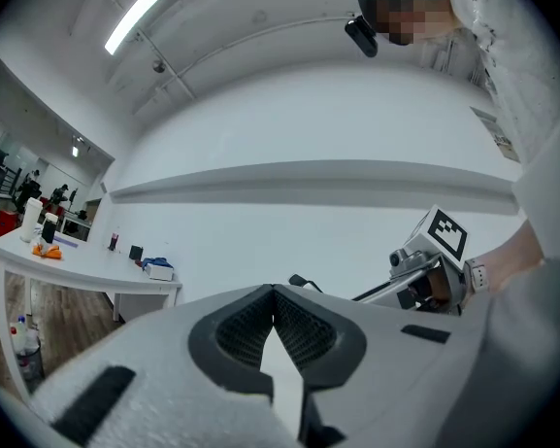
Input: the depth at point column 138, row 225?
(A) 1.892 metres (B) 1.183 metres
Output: B
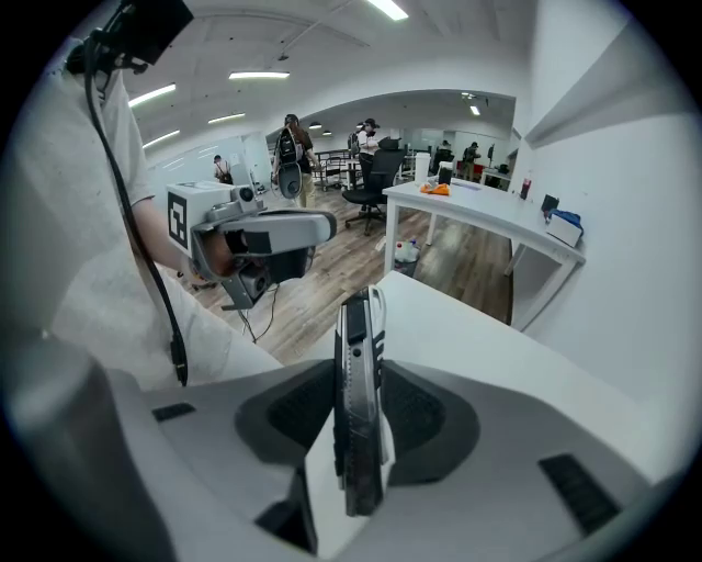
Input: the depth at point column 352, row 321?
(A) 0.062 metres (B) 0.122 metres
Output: B
